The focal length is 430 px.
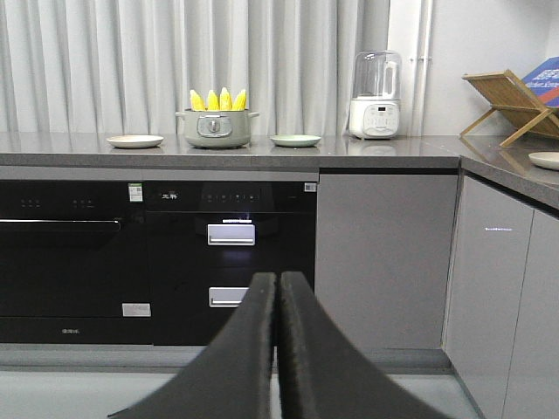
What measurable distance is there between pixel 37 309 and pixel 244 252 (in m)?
0.771

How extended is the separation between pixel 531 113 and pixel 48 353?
2015mm

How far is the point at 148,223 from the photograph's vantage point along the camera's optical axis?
148.9cm

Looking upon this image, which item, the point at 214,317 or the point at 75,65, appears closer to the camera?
the point at 214,317

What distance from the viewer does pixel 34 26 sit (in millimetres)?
1979

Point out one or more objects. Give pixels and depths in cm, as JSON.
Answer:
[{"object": "wooden rack", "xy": [511, 105], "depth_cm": 174.4}, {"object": "cream plate", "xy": [134, 140], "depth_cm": 155.7}, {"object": "corn", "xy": [224, 100], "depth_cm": 166.4}, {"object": "pot", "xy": [216, 129], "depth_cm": 149.2}, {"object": "green plate", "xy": [295, 140], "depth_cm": 163.4}]

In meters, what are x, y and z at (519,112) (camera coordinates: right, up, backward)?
(0.948, 0.334, -1.747)

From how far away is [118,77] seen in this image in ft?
6.563

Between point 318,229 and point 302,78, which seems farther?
point 302,78

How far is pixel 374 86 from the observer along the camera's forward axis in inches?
73.12

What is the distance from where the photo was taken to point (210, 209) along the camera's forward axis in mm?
1480

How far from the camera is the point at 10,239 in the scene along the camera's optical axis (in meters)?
1.494

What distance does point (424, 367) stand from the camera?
1.630 m

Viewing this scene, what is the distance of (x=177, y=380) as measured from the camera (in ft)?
0.224

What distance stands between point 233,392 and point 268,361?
1.3cm

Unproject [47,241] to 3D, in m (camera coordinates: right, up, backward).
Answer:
(-0.806, -0.158, -1.498)

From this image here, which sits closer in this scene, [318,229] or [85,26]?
[318,229]

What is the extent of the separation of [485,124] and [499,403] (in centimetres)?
126.5
